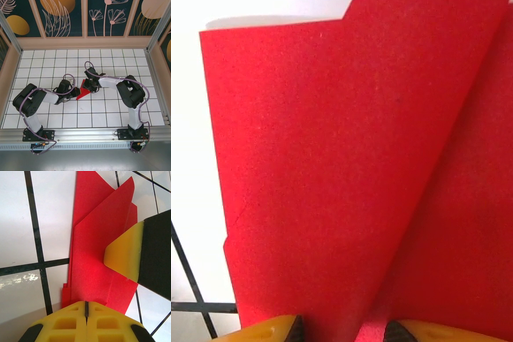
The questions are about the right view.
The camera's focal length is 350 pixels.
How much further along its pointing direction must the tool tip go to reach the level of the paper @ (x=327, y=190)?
0.7 centimeters
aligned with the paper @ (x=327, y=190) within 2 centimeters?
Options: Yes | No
No
